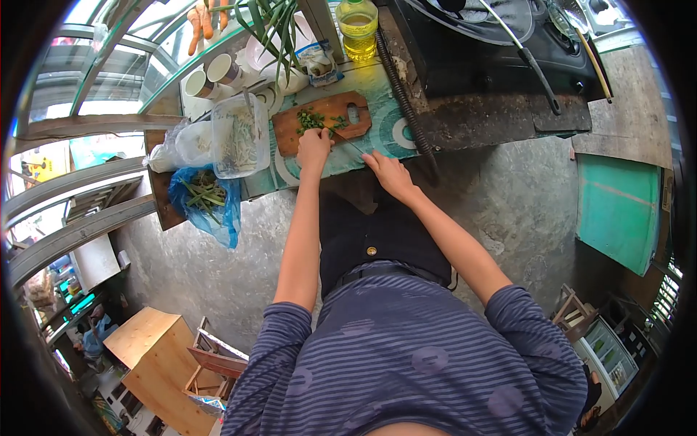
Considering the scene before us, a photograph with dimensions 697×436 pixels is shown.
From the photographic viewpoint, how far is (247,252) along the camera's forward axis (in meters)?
1.595

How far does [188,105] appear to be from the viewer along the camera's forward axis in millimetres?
481

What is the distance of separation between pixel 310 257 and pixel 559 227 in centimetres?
240.4

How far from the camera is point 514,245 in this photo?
144.6 centimetres

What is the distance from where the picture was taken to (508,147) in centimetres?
124.1

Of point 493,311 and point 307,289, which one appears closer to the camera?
point 493,311

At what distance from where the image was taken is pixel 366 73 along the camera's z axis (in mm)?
471

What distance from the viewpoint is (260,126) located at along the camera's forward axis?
0.454m

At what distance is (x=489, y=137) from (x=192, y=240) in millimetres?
2190

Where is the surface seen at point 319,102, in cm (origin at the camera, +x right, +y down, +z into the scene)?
(-7.0, -26.7, 48.4)

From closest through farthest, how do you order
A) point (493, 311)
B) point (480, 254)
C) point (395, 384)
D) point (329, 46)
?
1. point (395, 384)
2. point (493, 311)
3. point (480, 254)
4. point (329, 46)

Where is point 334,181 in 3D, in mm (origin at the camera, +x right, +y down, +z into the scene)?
(-95, -215, 1421)

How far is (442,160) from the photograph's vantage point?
1310mm

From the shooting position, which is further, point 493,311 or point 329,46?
point 329,46

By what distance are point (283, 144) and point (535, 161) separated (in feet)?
5.983

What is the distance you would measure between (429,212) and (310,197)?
21.0 cm

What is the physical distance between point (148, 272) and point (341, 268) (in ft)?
9.984

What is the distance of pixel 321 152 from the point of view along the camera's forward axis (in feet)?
1.315

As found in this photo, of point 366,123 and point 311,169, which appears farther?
point 366,123

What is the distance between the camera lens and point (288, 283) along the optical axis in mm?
311

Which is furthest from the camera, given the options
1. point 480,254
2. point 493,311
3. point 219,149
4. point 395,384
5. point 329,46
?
point 219,149

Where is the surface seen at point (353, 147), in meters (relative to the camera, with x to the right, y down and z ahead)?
(0.010, -0.162, 0.525)

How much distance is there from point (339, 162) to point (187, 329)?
3.007 m
